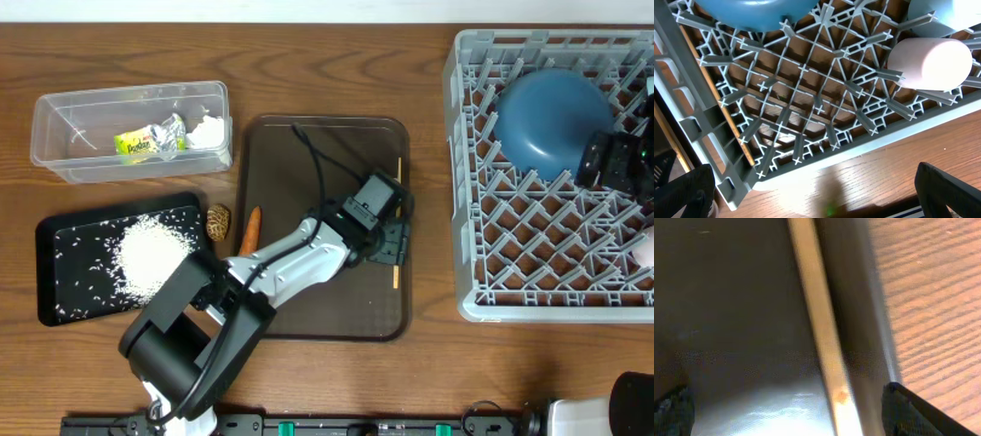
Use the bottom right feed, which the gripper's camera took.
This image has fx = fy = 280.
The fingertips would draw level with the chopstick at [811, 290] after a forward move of 3 cm.
